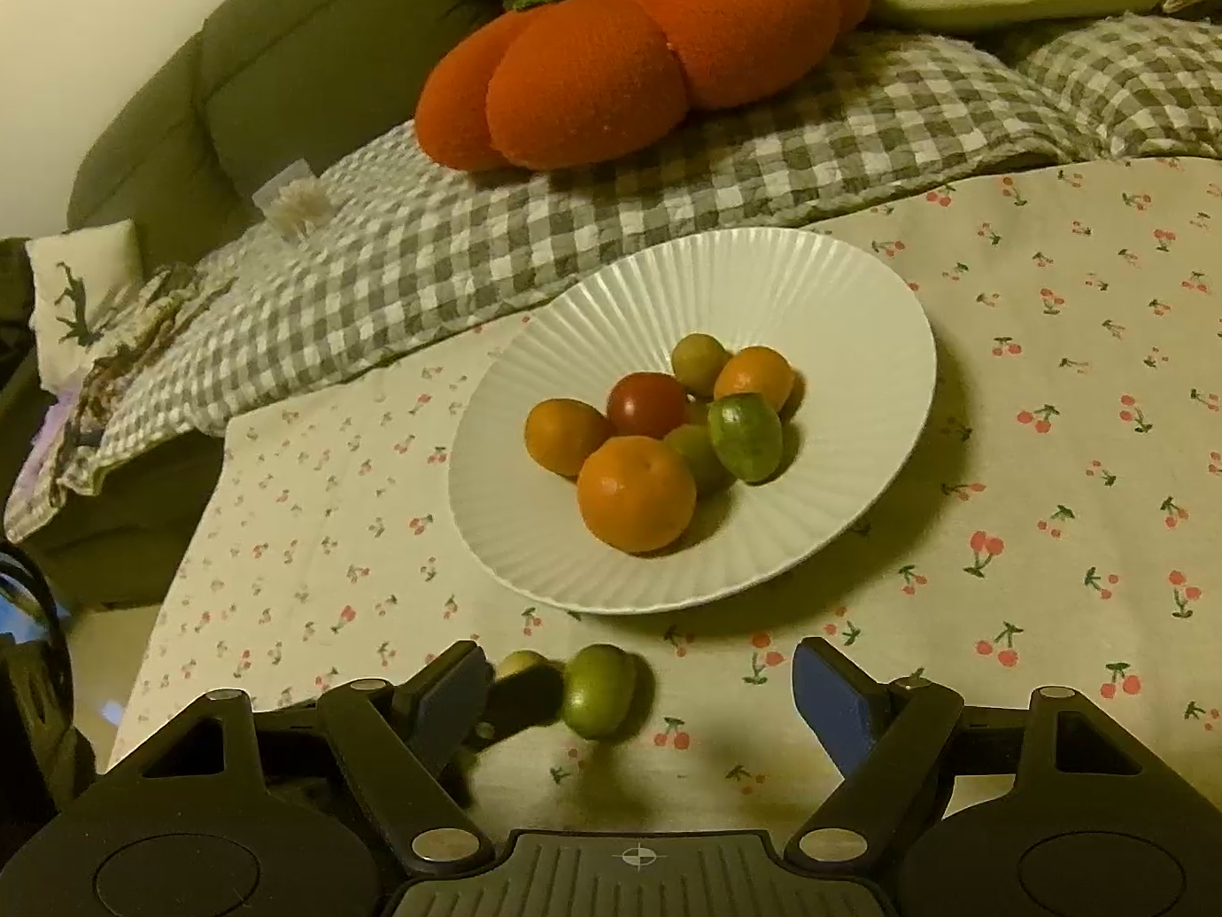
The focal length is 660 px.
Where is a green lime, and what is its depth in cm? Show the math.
Location: (696, 361)
Opposite edges: (685, 386), (710, 336)
Span in the image = sqrt((710 - 685)^2 + (386 - 336)^2) = 56 px
Physical span: about 2.6 cm
Distance from the camera = focal length * physical span / span in the image = 660 * 2.6 / 56 = 30.6 cm
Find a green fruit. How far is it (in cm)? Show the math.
Location: (746, 430)
Opposite edges: (738, 394), (756, 482)
Span in the image = sqrt((756 - 738)^2 + (482 - 394)^2) = 90 px
Physical span: about 3.3 cm
Distance from the camera = focal length * physical span / span in the image = 660 * 3.3 / 90 = 24.2 cm
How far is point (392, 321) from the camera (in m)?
0.44
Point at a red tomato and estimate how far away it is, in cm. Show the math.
Location: (647, 402)
Opposite edges: (607, 405), (686, 405)
Span in the image = 686 - 607 = 79 px
Physical span: about 3.4 cm
Distance from the camera = focal length * physical span / span in the image = 660 * 3.4 / 79 = 28.4 cm
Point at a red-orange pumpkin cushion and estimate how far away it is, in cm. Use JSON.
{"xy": [574, 81], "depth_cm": 32.8}
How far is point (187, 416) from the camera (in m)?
0.54
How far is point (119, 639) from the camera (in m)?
1.06
